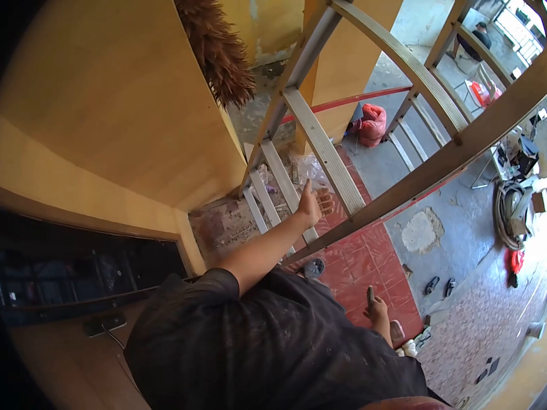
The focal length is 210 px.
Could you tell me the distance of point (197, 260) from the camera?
1341mm

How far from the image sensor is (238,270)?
407 millimetres

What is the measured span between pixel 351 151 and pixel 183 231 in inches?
57.74

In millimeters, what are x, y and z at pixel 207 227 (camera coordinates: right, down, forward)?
(-509, 172, 1567)

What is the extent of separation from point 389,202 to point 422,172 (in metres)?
0.09

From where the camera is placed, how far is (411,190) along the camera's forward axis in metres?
0.27

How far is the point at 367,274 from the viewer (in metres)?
1.39

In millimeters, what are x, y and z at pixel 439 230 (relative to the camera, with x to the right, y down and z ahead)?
(1466, 247, 1442)

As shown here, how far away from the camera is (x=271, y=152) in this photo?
78.0cm

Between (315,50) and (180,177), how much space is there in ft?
2.73

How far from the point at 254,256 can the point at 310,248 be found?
1.045 ft

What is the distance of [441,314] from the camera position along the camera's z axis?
1234 mm

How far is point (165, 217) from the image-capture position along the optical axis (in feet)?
3.92

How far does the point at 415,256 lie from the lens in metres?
1.40

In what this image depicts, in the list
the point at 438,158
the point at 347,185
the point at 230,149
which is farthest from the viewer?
the point at 230,149

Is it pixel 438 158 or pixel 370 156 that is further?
pixel 370 156

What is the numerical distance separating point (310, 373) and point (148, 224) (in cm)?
107.5

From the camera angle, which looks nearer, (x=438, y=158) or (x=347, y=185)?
(x=438, y=158)

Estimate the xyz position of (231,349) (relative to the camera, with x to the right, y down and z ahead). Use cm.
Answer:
(-4.1, 12.5, 14.9)

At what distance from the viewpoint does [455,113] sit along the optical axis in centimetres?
17.6

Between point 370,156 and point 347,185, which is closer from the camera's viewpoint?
point 347,185

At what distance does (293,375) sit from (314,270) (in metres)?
1.28

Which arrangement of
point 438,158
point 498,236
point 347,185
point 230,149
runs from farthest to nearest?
point 498,236 → point 230,149 → point 347,185 → point 438,158
